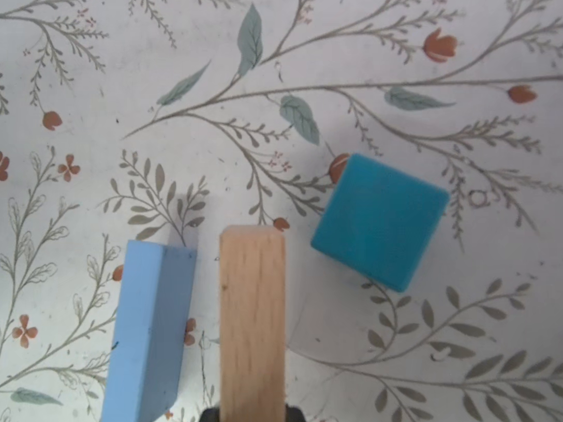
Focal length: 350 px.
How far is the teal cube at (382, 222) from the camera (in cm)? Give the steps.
Actual size ~ 2.9 cm
Edge pixels: (331, 199), (428, 243)
Apparent size = sqrt((428 - 331)**2 + (243 - 199)**2) = 107 px
Depth = focal length * actual size / apparent size = 350 * 2.9 / 107 = 9.5 cm
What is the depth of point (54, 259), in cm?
16.5
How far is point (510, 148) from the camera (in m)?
0.117
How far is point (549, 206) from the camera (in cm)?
11.2
